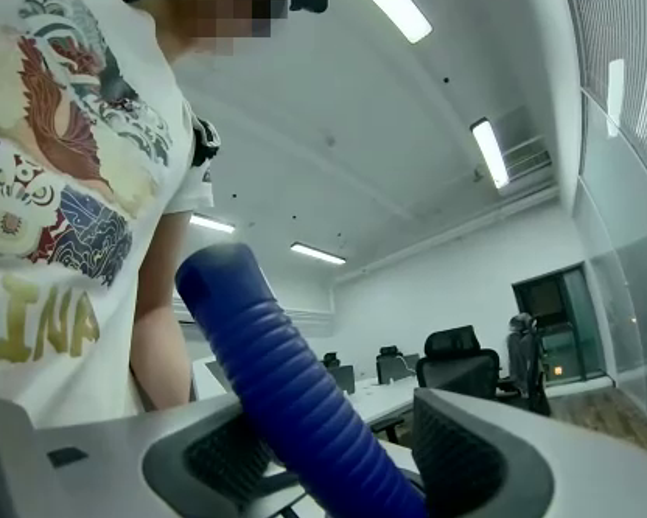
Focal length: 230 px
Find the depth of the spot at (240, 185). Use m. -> Roughly 3.403 metres.
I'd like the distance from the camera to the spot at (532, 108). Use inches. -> Roughly 73.8 inches from the viewpoint.
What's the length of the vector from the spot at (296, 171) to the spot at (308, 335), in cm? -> The distance is about 368.4 centimetres.
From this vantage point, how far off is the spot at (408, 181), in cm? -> Approximately 338.9 centimetres.
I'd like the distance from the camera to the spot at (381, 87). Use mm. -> 2245 millimetres.
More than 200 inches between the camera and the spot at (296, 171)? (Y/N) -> N
